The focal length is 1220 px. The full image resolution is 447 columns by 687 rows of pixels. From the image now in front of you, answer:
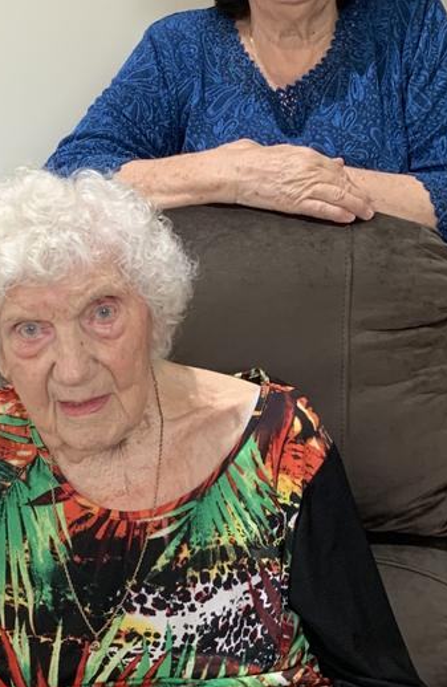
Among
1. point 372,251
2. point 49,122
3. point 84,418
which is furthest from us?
point 49,122

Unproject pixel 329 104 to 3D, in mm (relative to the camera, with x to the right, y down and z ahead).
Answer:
(158, -358, 1863)

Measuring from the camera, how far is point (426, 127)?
6.06ft

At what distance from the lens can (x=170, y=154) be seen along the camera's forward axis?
196 cm

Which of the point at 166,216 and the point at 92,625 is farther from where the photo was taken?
the point at 166,216

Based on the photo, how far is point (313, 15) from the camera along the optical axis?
6.17ft

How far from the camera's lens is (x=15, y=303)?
1336mm

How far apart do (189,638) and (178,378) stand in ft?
1.01

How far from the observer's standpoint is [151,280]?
1.38 meters

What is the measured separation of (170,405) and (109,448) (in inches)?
3.7

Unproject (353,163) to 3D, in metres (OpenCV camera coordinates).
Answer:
(0.19, -0.26, 1.83)

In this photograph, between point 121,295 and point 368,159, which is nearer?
point 121,295

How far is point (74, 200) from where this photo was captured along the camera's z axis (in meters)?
1.36

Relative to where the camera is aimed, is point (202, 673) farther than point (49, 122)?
No

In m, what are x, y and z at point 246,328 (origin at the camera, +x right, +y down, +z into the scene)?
(0.03, -0.02, 1.63)

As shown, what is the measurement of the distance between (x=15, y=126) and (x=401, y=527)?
0.91m

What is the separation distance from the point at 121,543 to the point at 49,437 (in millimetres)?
146

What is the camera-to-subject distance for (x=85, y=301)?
1.33m

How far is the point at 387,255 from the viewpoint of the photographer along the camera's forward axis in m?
1.67

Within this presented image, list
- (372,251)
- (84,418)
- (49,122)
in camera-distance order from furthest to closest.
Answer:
(49,122) → (372,251) → (84,418)

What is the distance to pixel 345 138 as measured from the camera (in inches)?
72.4

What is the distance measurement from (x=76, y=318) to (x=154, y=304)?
0.36ft

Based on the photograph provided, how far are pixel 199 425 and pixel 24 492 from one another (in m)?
0.22
